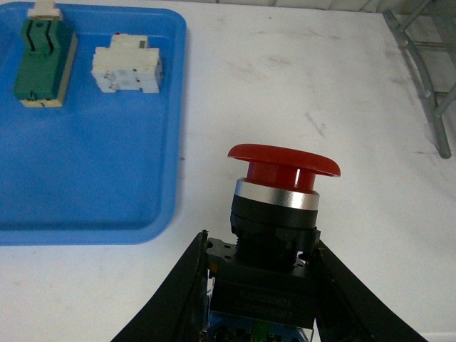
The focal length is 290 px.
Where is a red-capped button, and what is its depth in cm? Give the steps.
Pixel: (281, 167)
Opposite edges: (280, 188), (286, 148)
Span in the image = √((286 − 280)² + (188 − 148)²) = 40 px
Physical span ≈ 1.2 cm
Distance from the camera = focal length × physical span / span in the image = 290 × 1.2 / 40 = 8.7 cm
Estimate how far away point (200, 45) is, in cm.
41.8
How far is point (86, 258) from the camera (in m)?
0.28
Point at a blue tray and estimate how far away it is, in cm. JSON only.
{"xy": [107, 189], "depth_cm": 30.9}
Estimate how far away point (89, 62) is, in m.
0.38
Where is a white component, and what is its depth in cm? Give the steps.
Pixel: (127, 65)
Opposite edges: (93, 63), (161, 64)
Span in the image = √((161 − 93)² + (64 − 63)²) = 68 px
Physical span ≈ 8.1 cm
Distance from the camera = focal length × physical span / span in the image = 290 × 8.1 / 68 = 34.5 cm
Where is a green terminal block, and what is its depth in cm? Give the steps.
Pixel: (50, 40)
Opposite edges: (40, 107), (51, 20)
Span in the image = √((51 − 40)² + (107 − 20)²) = 88 px
Physical span ≈ 10.9 cm
Distance from the camera = focal length × physical span / span in the image = 290 × 10.9 / 88 = 35.9 cm
